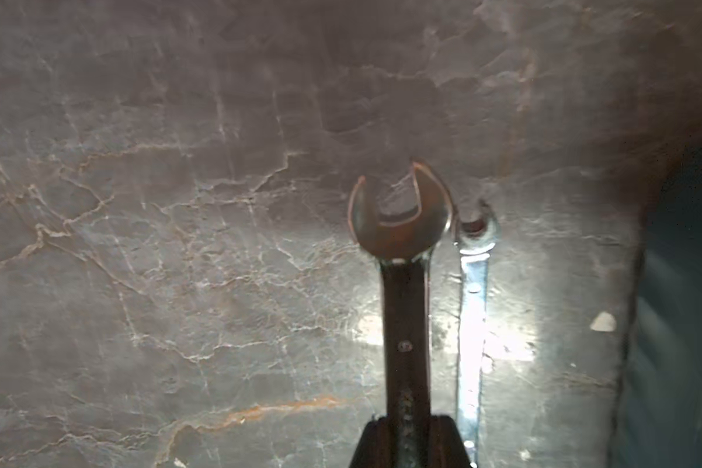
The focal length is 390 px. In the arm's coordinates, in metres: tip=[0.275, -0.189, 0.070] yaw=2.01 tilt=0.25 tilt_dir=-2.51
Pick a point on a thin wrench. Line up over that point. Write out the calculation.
Thin wrench: pixel (473, 321)
Spot straight below the gripper: (410, 435)
Error right in the image ≈ 0.021 m
Error up in the image ≈ -0.002 m
Image right, in the arm's axes = (cos(yaw), sin(yaw)) = (cos(2.01), sin(2.01)) = (-0.425, 0.905)
Image up, in the arm's axes = (-sin(yaw), cos(yaw)) = (-0.905, -0.425)
Move = error right * image right + error up * image up = 0.021 * (-0.425, 0.905) + (-0.002) * (-0.905, -0.425) = (-0.007, 0.020) m
New position = tip + move = (0.275, -0.189) + (-0.007, 0.020) = (0.268, -0.169) m
Distance to move = sqrt((-0.007)^2 + 0.020^2) = 0.021 m
Lined up to begin with (within 0.02 m)? 0.021 >= 0.02, so no
